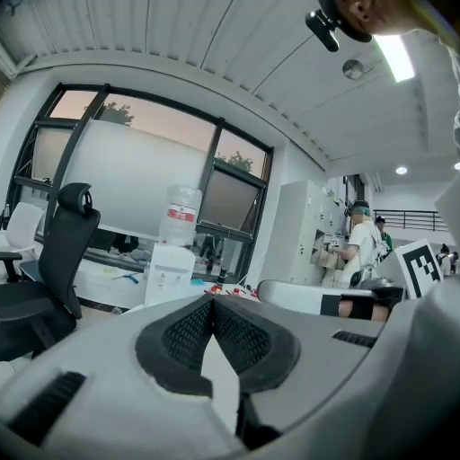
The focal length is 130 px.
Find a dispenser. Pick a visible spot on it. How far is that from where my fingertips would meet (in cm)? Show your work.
Where the fingertips would meet: at (220, 290), depth ≈ 11.0 cm
Dispenser: at (168, 274), depth ≈ 90.6 cm
Ahead = object depth - fingertip depth = 90.6 - 11.0 = 79.6 cm
Right of the fingertips ≈ -31.3 cm
Down from the fingertips ≈ 27.6 cm
Total distance = sqrt(ahead^2 + right^2 + down^2) = sqrt(79.6^2 + (-31.3)^2 + 27.6^2) = 89.9 cm
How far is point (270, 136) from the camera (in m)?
1.712
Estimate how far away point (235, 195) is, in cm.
184.7
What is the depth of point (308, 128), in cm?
157.9
